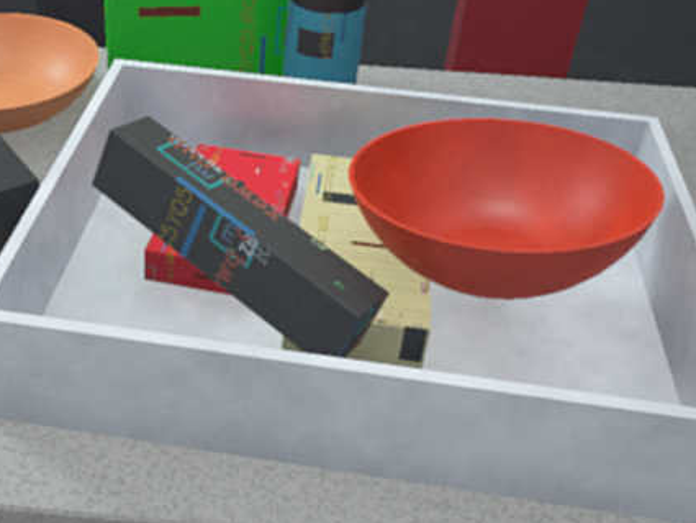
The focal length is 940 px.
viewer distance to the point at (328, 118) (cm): 71.0
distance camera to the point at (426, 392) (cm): 46.8
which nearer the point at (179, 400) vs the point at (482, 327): point at (179, 400)
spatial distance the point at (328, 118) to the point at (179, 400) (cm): 29.8
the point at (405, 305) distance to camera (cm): 56.1
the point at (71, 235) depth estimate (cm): 61.0
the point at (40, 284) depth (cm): 55.5
